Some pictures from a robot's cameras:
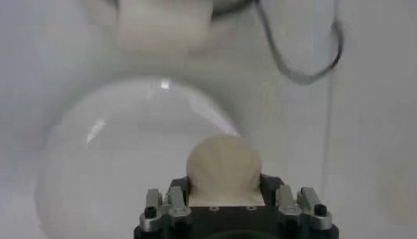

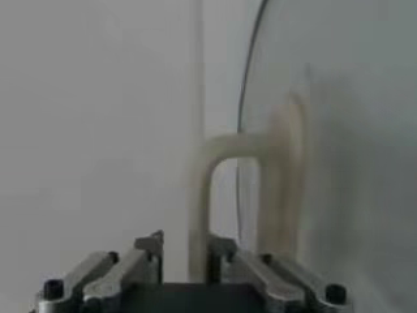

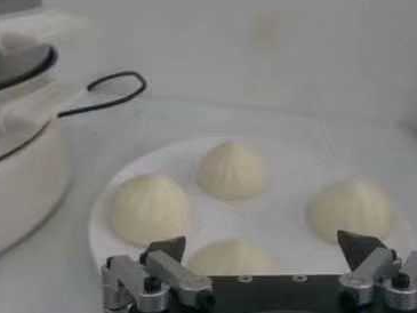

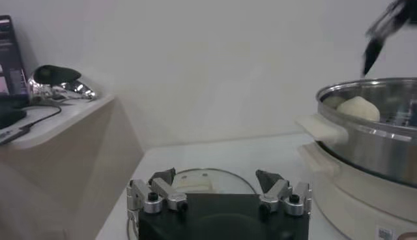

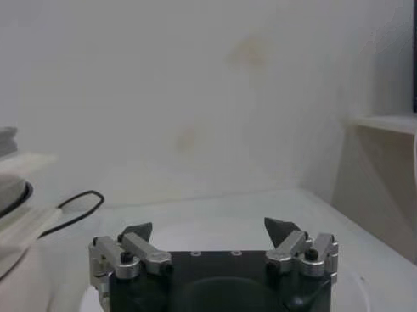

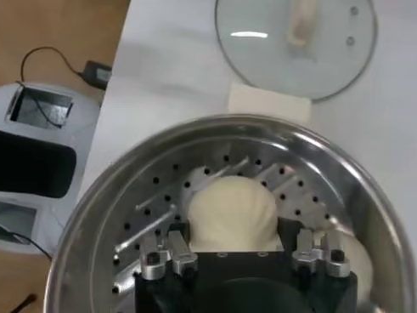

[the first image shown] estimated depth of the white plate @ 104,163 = 15in
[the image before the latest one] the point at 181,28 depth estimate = 23in
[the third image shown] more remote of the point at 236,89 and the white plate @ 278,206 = the point at 236,89
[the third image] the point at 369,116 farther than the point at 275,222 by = 10in
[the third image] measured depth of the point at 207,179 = 18in
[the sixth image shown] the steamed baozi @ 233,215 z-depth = 9in
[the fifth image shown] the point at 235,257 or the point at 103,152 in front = the point at 235,257
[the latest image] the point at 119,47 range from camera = 19in
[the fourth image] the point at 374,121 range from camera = 10in
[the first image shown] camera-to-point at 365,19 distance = 22in
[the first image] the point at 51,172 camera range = 14in
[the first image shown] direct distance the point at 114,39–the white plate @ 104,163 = 8in
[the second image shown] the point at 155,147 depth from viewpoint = 20in
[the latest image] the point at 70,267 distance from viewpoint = 9in
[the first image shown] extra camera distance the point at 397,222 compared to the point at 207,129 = 4in
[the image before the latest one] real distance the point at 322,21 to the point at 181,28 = 12in
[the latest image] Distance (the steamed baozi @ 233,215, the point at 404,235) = 6in
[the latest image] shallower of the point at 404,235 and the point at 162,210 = the point at 404,235
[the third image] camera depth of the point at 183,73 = 26in
